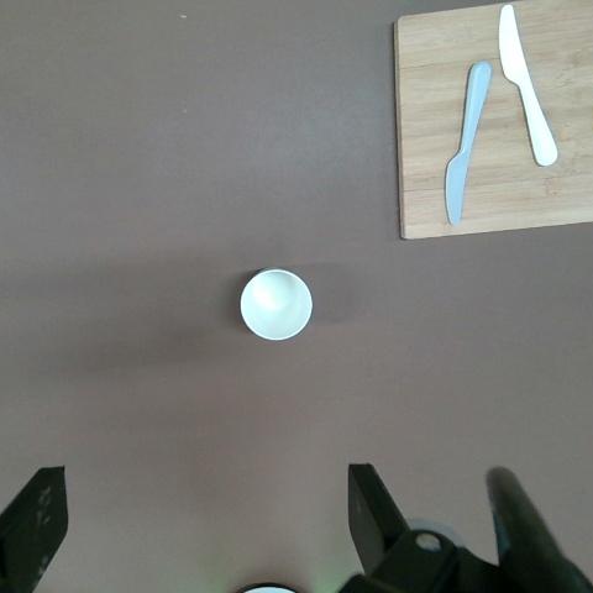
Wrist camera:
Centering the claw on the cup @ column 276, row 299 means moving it 58 millimeters to the right and 13 millimeters up.
